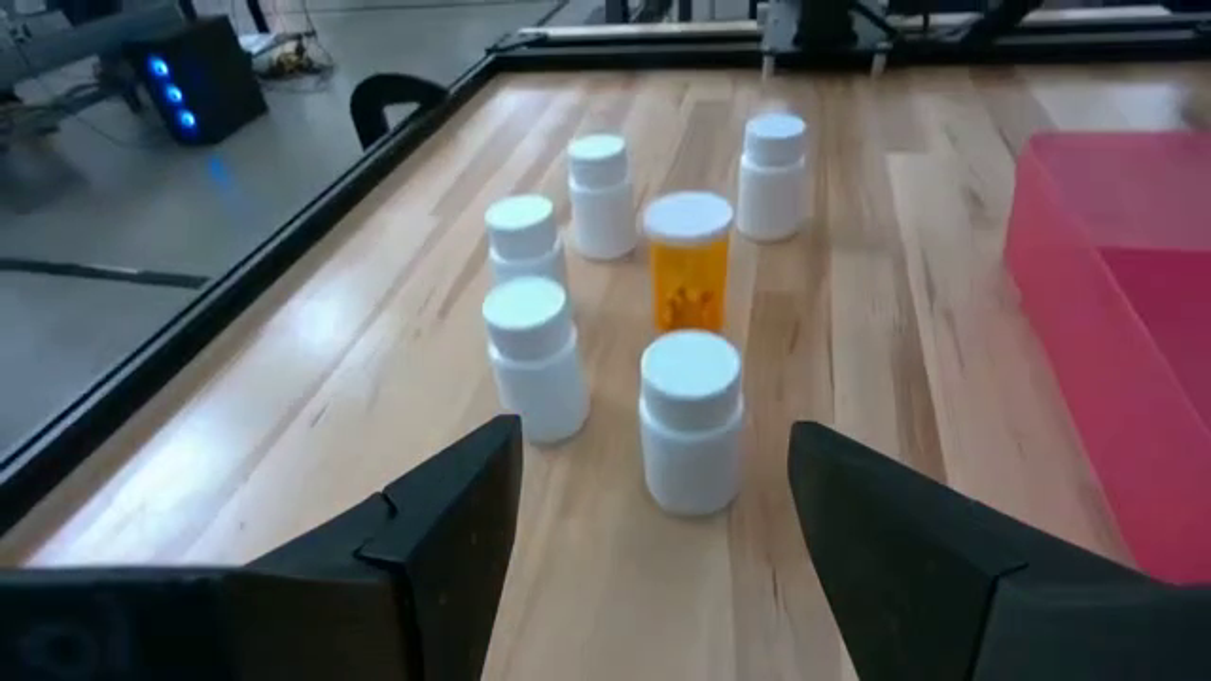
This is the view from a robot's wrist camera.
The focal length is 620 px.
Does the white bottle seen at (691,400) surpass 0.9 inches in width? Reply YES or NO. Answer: YES
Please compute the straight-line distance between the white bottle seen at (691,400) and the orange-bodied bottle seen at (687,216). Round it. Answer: 5 inches
